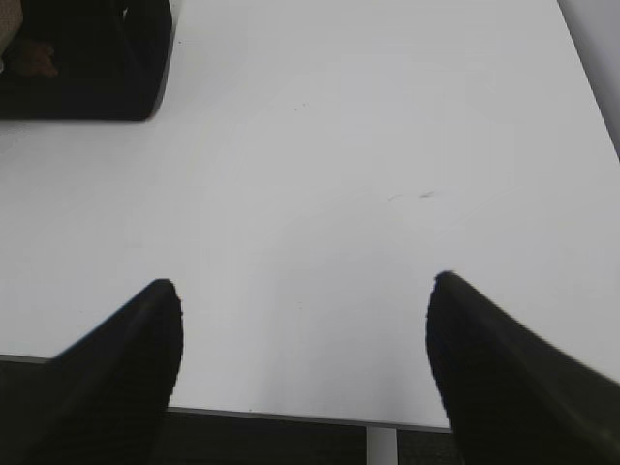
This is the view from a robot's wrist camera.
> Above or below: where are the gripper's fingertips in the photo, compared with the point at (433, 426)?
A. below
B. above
B
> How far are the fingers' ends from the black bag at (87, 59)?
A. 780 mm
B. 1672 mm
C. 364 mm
C
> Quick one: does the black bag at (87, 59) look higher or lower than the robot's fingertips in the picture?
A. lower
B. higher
B
